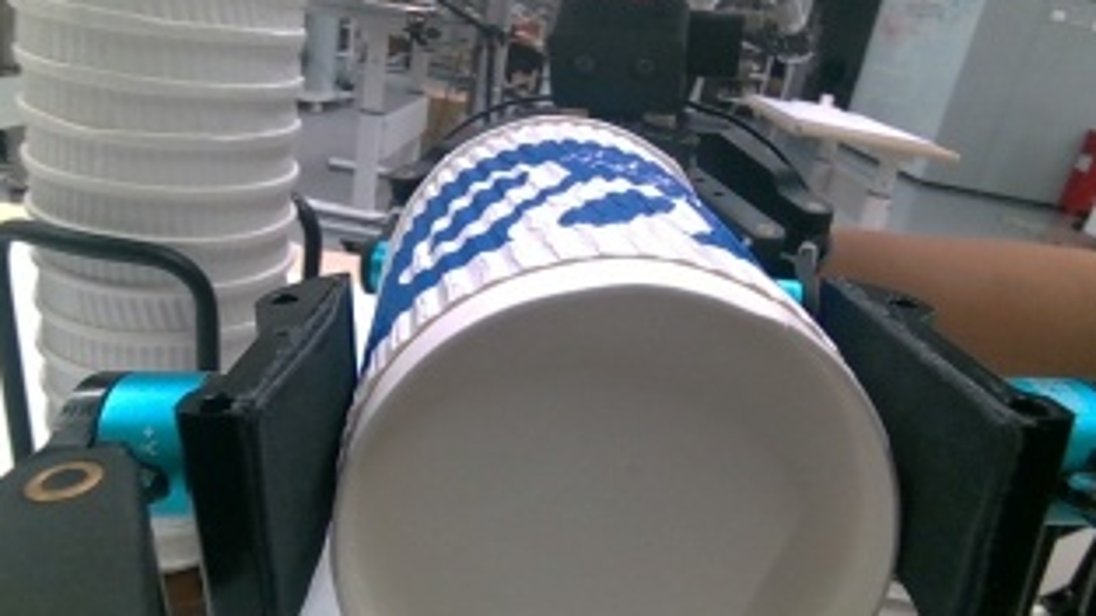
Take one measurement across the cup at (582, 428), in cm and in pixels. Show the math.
Real size ≈ 5.3 cm
Endpoints: (348, 428), (884, 428)
Size in the image = 884 − 348 = 536 px
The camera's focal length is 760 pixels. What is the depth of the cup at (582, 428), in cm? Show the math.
Distance = focal length × real size ÷ size in the image = 760 × 5.3 ÷ 536 = 7.5 cm
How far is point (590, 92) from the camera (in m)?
0.231
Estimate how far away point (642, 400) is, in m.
0.075
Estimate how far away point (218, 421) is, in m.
0.071
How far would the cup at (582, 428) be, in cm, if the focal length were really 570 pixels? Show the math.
Distance = focal length × real size ÷ size in the image = 570 × 5.3 ÷ 536 = 5.6 cm
